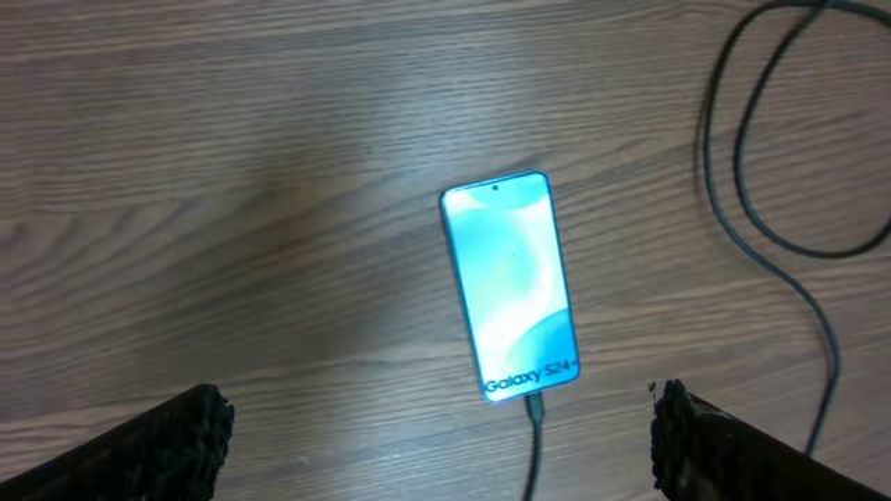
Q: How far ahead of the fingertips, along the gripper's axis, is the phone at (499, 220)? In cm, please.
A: That'd be 21.4 cm.
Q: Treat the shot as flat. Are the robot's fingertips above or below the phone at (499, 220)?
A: In the shot, the robot's fingertips are below the phone at (499, 220).
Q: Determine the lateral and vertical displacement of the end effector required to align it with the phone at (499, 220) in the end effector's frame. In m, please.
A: The sideways and vertical offset from the gripper's axis to the phone at (499, 220) is 0.036 m to the right and 0.044 m down.
